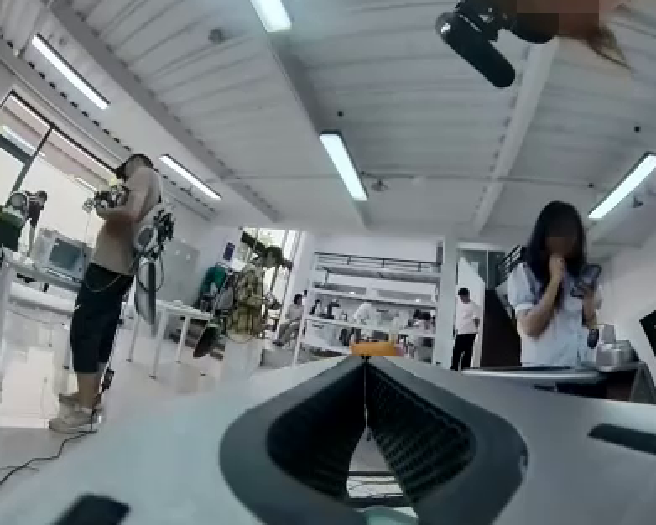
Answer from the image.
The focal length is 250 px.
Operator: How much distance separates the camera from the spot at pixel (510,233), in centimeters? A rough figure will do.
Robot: 356 centimeters.
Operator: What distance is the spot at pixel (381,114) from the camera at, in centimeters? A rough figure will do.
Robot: 216 centimeters.
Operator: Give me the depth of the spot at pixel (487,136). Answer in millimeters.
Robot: 2038 millimeters.
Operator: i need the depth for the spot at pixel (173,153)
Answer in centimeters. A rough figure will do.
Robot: 360 centimeters.
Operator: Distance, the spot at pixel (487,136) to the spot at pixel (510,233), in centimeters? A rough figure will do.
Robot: 227 centimeters.
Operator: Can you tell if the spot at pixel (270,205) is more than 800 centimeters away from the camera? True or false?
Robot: False.
